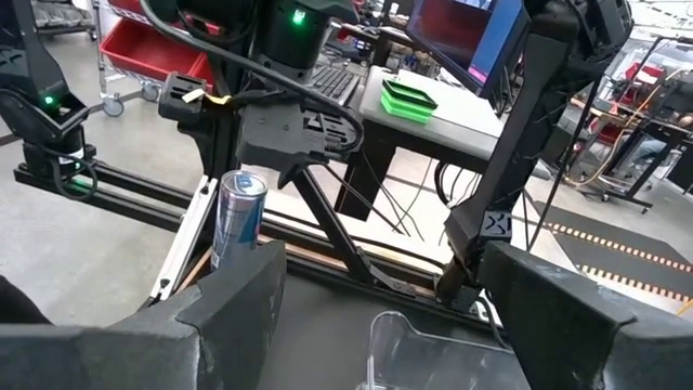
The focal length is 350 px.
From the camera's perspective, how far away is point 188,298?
0.069 metres

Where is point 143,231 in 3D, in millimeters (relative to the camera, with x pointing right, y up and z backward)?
(-970, -161, -1633)

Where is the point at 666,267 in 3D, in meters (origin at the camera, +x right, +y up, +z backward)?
(2.673, -0.597, -2.967)

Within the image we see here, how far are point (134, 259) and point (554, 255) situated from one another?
2.696 meters

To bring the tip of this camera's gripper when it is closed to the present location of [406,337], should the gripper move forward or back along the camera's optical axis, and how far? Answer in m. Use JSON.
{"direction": "forward", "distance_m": 0.247}

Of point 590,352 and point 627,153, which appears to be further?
point 627,153

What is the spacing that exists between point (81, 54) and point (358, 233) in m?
3.833

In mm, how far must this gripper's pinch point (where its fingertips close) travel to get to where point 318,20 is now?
228

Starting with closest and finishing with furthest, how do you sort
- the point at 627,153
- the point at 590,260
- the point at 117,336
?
the point at 117,336 → the point at 590,260 → the point at 627,153

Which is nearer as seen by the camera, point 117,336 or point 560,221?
point 117,336

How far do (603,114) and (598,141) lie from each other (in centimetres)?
39.7

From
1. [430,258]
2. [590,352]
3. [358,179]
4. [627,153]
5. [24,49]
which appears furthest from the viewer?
[627,153]

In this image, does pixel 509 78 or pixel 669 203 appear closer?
pixel 509 78

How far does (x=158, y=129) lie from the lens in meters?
2.541

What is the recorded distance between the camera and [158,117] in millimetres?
2705

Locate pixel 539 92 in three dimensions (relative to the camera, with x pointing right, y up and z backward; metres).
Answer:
(0.191, 0.106, -0.356)

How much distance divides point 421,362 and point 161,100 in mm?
359

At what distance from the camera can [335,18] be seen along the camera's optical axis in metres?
0.284

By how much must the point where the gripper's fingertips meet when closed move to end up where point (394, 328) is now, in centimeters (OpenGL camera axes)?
(3.2, -11.2, -23.9)

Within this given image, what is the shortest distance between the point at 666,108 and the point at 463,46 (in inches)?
163.24

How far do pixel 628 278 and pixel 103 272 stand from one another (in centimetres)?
330.1

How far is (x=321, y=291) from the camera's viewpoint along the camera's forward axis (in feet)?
1.582

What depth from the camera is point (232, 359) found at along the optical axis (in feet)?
0.234

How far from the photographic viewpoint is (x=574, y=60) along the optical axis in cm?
32.3

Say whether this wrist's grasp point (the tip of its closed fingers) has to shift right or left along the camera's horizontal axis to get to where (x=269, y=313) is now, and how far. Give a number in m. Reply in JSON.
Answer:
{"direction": "left", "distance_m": 0.032}

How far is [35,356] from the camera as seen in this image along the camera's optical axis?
0.035 meters

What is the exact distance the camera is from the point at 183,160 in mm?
2292
